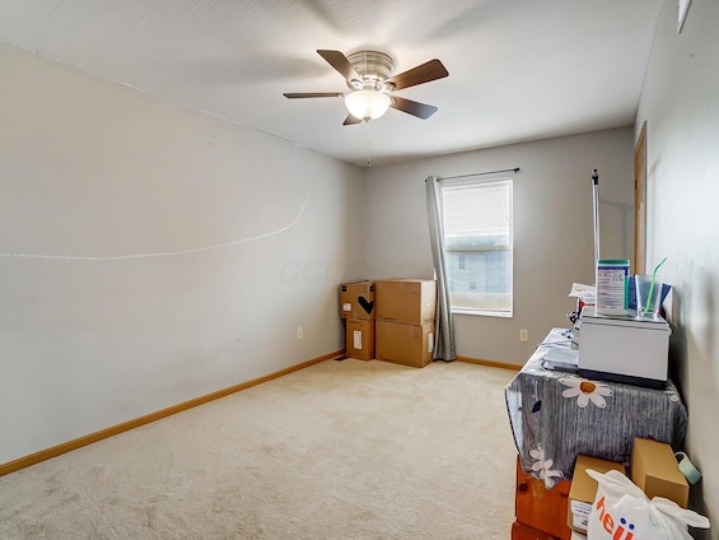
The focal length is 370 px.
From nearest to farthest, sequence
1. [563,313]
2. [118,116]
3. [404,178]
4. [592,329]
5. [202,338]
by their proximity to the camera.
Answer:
[592,329] < [118,116] < [202,338] < [563,313] < [404,178]

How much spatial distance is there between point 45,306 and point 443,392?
2.88 metres

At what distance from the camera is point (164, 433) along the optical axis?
248 cm

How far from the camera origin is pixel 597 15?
1.81m

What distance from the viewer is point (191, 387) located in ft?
9.64

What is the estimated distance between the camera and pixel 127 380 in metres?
2.56

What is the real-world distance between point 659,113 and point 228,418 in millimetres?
3114

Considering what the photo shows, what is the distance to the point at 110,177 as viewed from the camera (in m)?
2.45

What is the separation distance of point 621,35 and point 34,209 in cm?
336

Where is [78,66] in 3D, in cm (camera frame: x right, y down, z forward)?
(-171, -123, 227)

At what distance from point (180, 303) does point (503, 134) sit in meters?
3.19

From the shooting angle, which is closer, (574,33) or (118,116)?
(574,33)

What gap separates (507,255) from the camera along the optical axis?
12.8 ft

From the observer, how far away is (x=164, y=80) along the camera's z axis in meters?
2.47

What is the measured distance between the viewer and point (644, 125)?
2290mm

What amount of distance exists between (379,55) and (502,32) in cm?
65

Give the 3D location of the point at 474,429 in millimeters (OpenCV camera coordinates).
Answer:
(769, 1072, 2504)

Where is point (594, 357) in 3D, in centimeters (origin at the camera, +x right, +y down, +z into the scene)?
(83, 31, 131)

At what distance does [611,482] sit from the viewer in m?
1.00

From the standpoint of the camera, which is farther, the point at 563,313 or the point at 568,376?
the point at 563,313

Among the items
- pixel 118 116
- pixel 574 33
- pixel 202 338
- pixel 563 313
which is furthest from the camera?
pixel 563 313

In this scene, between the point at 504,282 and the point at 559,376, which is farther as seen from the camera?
the point at 504,282

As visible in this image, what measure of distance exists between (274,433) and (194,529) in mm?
877
